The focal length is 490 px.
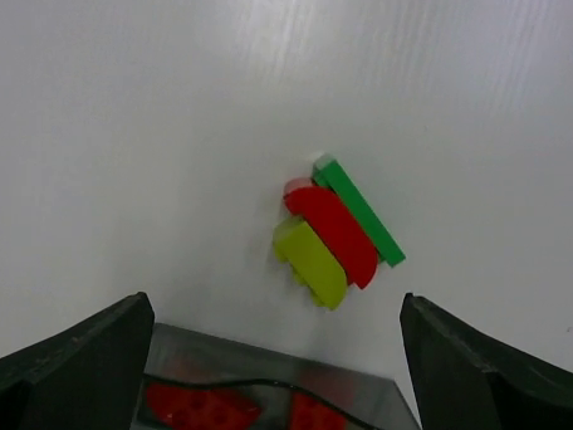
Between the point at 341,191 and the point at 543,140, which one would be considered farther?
the point at 543,140

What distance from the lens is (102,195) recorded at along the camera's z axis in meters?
0.266

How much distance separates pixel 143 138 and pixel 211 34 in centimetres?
6.3

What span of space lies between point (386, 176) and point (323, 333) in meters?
0.098

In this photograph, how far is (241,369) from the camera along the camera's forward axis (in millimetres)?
253

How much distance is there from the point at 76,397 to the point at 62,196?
0.618 ft

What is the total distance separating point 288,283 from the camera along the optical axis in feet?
0.921

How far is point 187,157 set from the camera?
264mm

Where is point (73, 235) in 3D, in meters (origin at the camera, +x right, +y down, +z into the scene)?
(-0.116, 0.012, 0.270)

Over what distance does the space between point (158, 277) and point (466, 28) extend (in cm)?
21.1

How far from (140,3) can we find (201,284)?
148 mm

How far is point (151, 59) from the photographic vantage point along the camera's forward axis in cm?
25.3

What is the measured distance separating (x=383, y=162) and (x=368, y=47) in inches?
2.35

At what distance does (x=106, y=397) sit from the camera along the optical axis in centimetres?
11.5

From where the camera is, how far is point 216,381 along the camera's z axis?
0.760 feet

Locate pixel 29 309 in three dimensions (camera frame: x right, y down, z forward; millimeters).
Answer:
(-146, 54, 278)

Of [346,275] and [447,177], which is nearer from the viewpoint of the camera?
[346,275]

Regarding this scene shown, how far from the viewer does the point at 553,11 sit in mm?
256

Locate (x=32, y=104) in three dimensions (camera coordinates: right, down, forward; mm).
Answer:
(-129, -56, 256)

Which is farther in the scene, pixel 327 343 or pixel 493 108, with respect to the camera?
pixel 327 343

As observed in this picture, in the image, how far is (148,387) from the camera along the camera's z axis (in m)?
0.276
